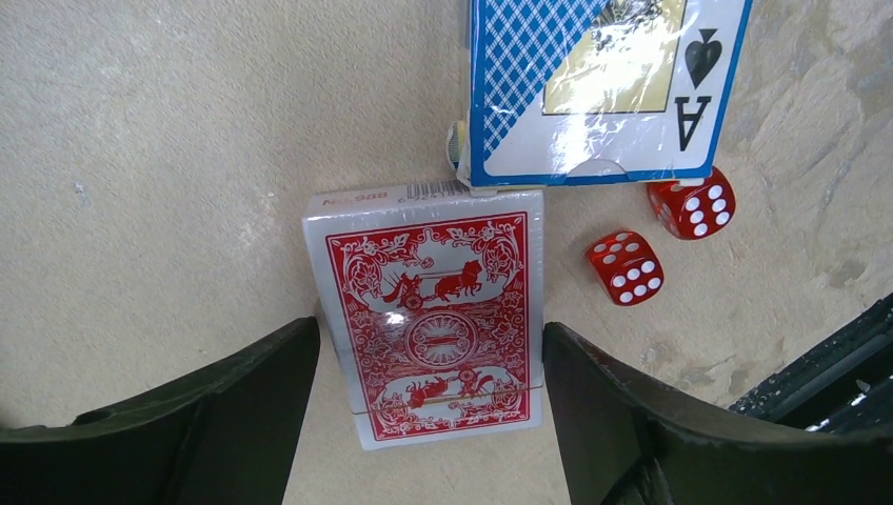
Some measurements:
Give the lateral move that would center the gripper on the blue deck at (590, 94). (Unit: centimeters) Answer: Relative to the jaws, the side-to-side position of the blue deck at (590, 94) is 4.0 centimeters right.
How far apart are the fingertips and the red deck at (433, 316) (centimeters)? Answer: The red deck at (433, 316) is located 1.3 centimeters from the end effector's fingertips.
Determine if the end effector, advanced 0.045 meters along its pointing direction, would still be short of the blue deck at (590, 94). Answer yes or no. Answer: no
